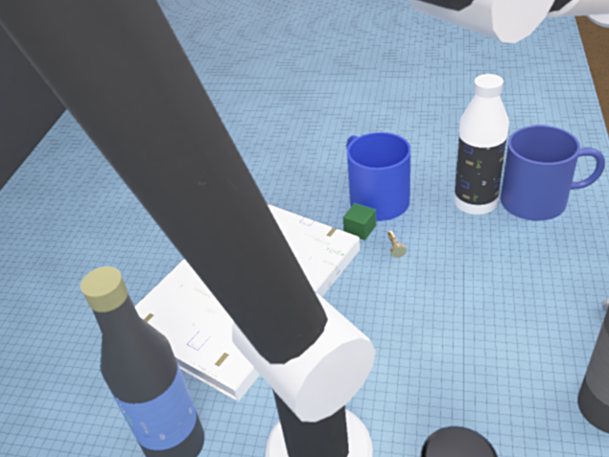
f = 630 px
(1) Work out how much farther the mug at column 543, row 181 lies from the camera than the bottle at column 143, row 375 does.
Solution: 0.254 m
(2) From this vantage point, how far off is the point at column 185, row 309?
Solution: 0.712 m
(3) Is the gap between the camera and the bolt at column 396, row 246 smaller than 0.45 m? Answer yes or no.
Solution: no
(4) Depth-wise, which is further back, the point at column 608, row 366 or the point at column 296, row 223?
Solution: the point at column 296, row 223
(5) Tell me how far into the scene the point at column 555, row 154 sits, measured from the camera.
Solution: 0.807 m
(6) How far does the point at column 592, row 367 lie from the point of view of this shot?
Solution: 0.562 m
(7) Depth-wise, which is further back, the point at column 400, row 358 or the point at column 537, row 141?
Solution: the point at column 537, row 141
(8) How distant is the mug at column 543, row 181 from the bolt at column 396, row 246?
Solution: 0.187 m
